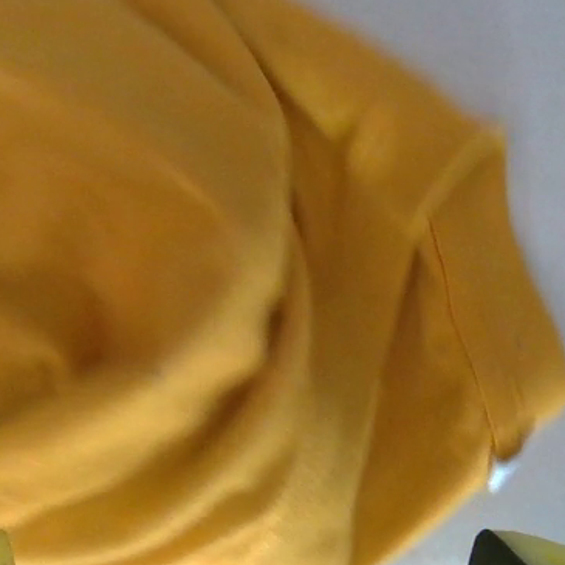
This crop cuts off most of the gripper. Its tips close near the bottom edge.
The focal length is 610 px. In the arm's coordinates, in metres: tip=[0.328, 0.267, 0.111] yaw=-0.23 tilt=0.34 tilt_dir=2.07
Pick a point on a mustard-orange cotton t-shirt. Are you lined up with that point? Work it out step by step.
Mustard-orange cotton t-shirt: pixel (143, 274)
Where the gripper would land: (296, 435)
Error right in the picture ≈ -0.031 m
Error up in the picture ≈ 0.039 m
Picture right, in the arm's axes = (cos(yaw), sin(yaw)) = (cos(-0.23), sin(-0.23)) = (0.974, -0.228)
Picture up, in the arm's axes = (-sin(yaw), cos(yaw)) = (0.228, 0.974)
Move = error right * picture right + error up * picture up = -0.031 * (0.974, -0.228) + 0.039 * (0.228, 0.974) = (-0.021, 0.045) m
New position = tip + move = (0.328, 0.267) + (-0.021, 0.045) = (0.307, 0.312) m
Length of the move = sqrt((-0.021)^2 + 0.045^2) = 0.050 m
Lined up (within 0.02 m)? 0.050 >= 0.02, so no
